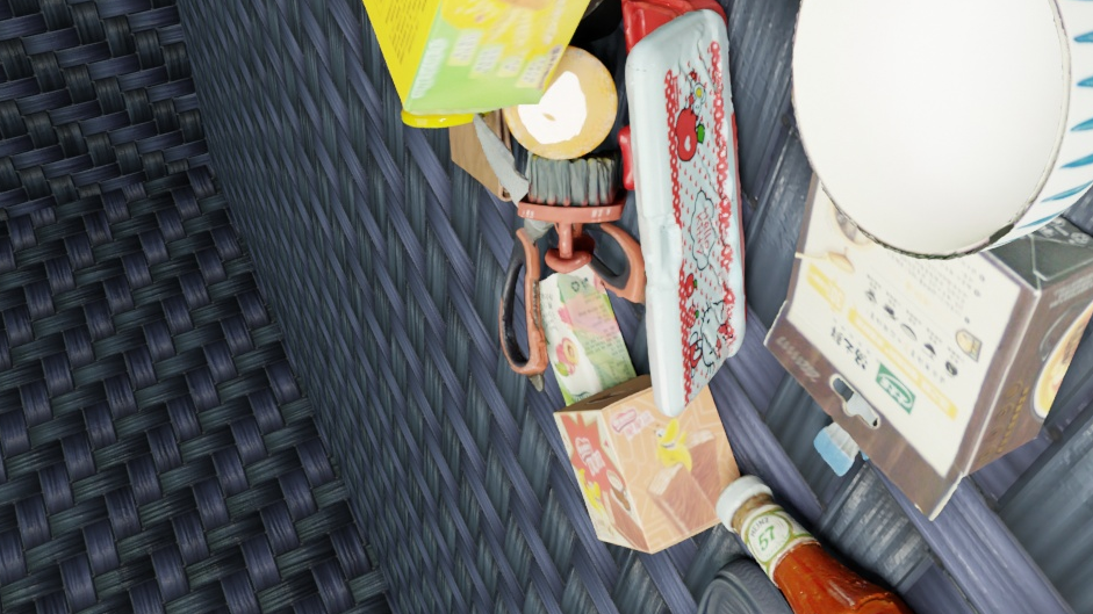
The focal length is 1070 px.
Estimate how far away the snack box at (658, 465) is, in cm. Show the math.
Edge pixels: (623, 382), (682, 541)
Real size parallel to the image plane ≈ 11.2 cm
Size in the image = √((682 − 623)² + (541 − 382)²) = 170 px
Depth = focal length × real size ÷ size in the image = 1070 × 11.2 ÷ 170 = 70.5 cm
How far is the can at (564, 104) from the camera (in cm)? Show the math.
Edge pixels: (523, 147), (606, 67)
Real size parallel to the image plane ≈ 6.5 cm
Size in the image = √((606 − 523)² + (147 − 67)²) = 115 px
Depth = focal length × real size ÷ size in the image = 1070 × 6.5 ÷ 115 = 60.5 cm
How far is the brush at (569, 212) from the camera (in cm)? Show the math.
Edge pixels: (569, 160), (569, 271)
Real size parallel to the image plane ≈ 6.6 cm
Size in the image = 271 − 160 = 111 px
Depth = focal length × real size ÷ size in the image = 1070 × 6.6 ÷ 111 = 63.6 cm
